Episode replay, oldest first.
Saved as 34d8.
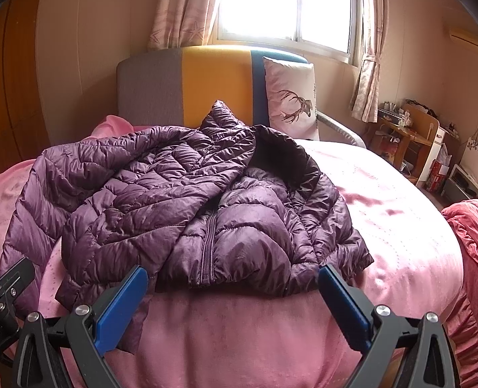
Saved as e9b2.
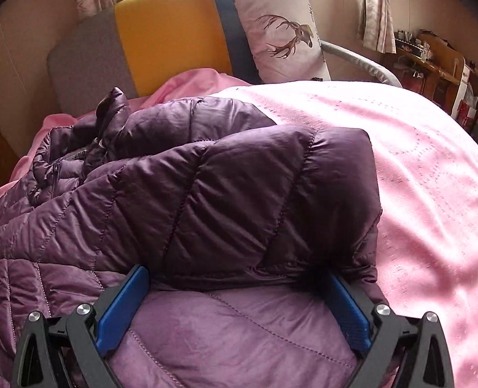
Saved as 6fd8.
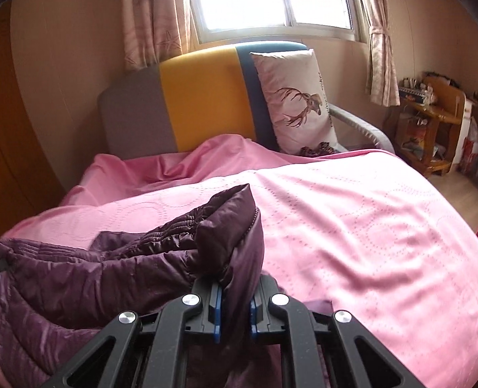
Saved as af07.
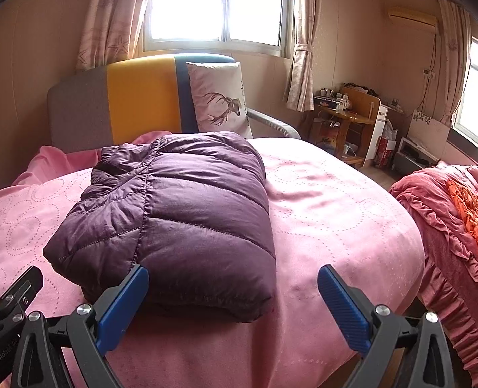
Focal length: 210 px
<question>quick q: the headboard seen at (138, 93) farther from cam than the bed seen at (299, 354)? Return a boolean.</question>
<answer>True</answer>
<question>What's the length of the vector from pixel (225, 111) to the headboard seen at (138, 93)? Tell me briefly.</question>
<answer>About 48.7 cm apart.</answer>
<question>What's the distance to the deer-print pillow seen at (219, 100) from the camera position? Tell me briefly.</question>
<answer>About 101.7 cm from the camera.</answer>
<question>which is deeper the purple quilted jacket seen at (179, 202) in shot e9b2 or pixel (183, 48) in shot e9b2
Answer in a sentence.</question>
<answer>Pixel (183, 48) in shot e9b2 is the farther one.</answer>
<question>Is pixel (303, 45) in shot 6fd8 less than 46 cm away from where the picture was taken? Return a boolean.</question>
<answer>False</answer>
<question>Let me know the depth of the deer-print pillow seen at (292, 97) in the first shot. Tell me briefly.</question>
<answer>Estimated at 101.3 cm.</answer>
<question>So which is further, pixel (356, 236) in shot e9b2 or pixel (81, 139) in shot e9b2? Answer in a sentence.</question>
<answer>The farther one is pixel (81, 139) in shot e9b2.</answer>
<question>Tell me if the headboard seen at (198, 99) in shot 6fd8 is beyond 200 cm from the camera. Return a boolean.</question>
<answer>False</answer>
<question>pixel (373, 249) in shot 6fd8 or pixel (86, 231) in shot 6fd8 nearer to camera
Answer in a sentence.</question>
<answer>That's pixel (373, 249) in shot 6fd8.</answer>
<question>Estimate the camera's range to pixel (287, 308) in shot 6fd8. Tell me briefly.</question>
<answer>6.8 cm from the camera.</answer>
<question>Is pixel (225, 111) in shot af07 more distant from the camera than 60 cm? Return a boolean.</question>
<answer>True</answer>
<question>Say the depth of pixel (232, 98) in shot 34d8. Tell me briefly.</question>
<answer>107.3 cm.</answer>
